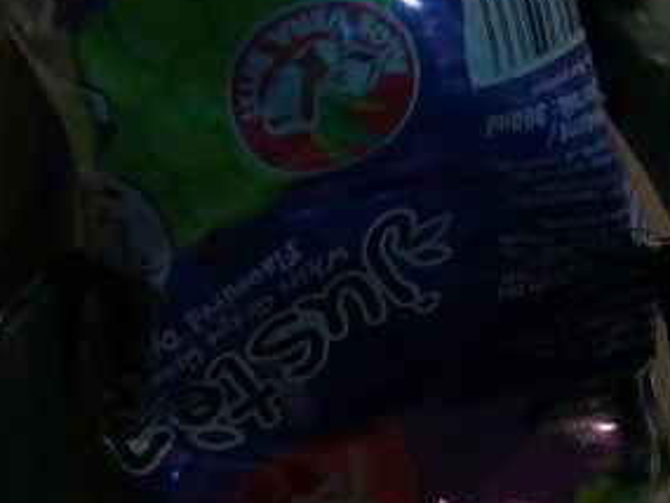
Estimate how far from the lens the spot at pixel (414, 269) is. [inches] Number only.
4
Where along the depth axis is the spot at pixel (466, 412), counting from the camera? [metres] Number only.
0.10
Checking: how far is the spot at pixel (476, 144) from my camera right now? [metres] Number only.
0.09
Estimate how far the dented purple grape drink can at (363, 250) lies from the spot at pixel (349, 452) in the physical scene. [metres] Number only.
0.02
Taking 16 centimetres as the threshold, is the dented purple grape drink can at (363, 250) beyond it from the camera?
No
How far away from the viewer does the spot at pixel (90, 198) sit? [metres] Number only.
0.09
